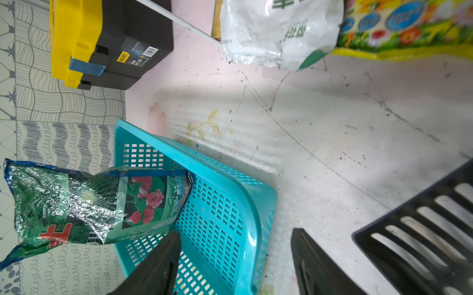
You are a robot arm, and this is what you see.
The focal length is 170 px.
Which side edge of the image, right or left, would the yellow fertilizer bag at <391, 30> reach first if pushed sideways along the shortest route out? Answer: right
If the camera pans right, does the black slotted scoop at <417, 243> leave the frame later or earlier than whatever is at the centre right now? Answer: later
